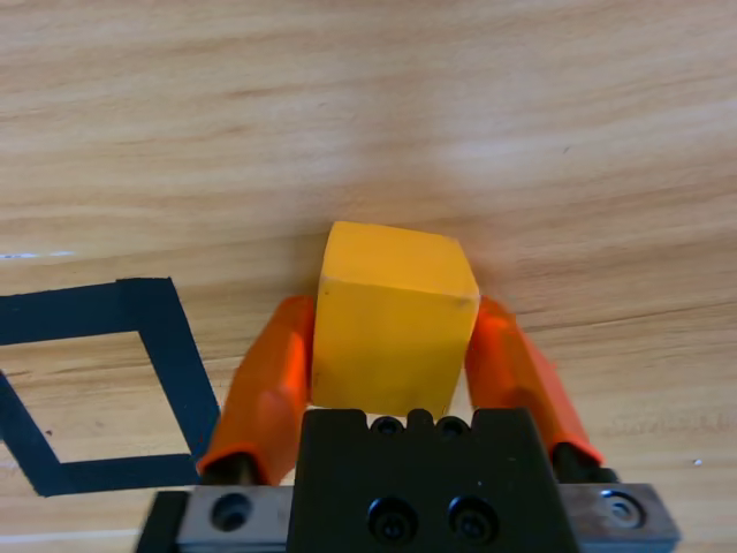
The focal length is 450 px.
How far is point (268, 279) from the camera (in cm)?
15.0
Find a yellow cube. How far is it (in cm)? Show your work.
Location: (397, 294)
Edges: (317, 311), (471, 330)
Span in pixels = sqrt((471 - 317)**2 + (330 - 311)**2) = 155 px
Real span ~ 3.9 cm
Distance from the camera = focal length * real span / span in pixels = 450 * 3.9 / 155 = 11.3 cm
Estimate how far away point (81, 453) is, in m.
0.193
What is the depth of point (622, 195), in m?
0.132
